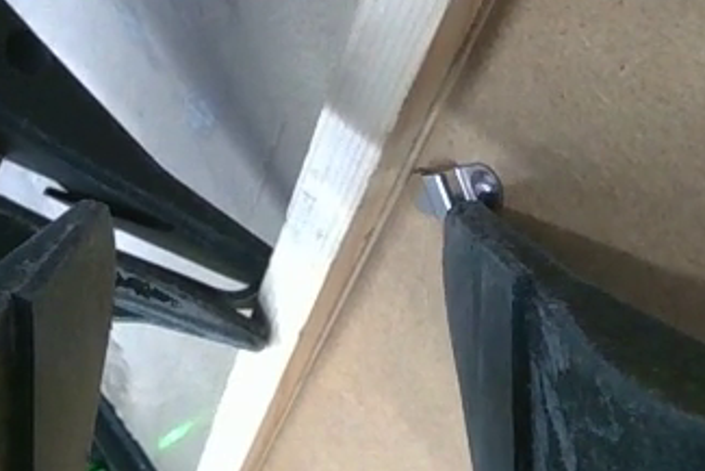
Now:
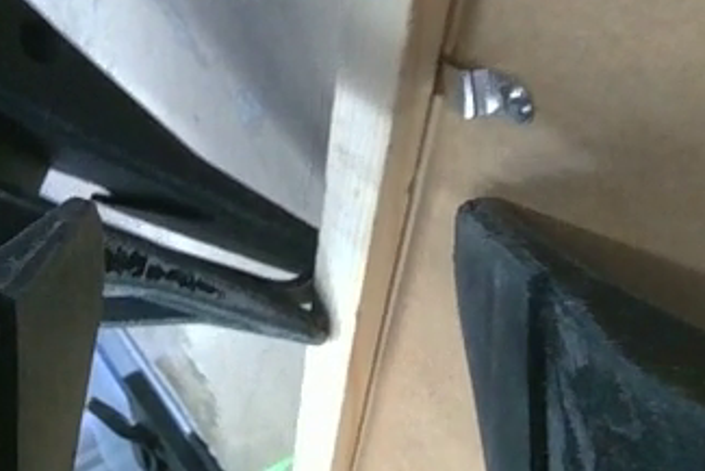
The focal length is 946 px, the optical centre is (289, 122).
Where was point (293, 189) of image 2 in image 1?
[239, 199]
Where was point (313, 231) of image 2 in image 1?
[268, 249]
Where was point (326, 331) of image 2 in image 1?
[267, 338]
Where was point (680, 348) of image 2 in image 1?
on the gripper
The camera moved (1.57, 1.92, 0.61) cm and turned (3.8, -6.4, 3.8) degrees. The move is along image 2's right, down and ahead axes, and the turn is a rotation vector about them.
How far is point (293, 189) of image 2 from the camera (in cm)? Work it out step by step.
In image 1: (239, 199)
Lens distortion: small
Corrected for the turn = (239, 199) rotated by (-3.8, 6.4, -3.8) degrees = (352, 262)
Disparity in y = 262 - 189 = 73 px
Pixels from centre = 262 - 122 = 140 px
Depth = (focal length · move down - pixels from centre · move ahead) / disparity = (946 · 1.92 - 140 · 0.61) / 73 = (1816.32 - 85.4) / 73 = 1730.92 / 73 = 23.7 cm
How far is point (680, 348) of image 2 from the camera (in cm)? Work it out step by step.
In image 1: it moves with the camera, so can't triangulate
Estimated depth ≈ 8.7 cm
